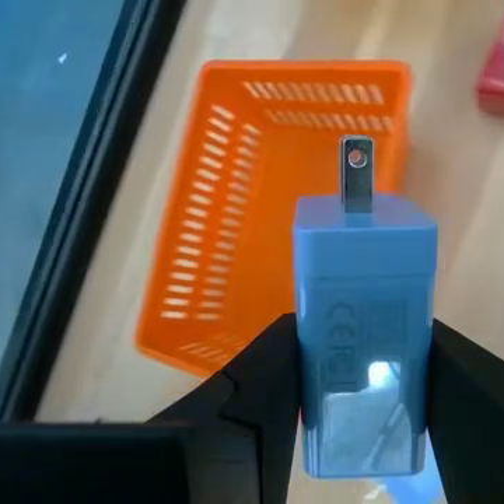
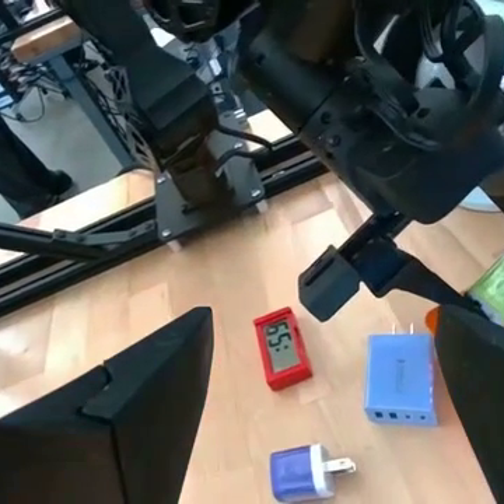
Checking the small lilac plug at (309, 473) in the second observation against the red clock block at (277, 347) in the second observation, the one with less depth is the small lilac plug.
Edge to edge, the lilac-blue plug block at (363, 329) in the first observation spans 2.6 cm.
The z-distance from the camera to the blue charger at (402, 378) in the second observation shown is 30.0 cm.
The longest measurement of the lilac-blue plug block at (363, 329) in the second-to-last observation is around 7.4 cm.
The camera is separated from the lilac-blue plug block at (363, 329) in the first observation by 8.6 cm.
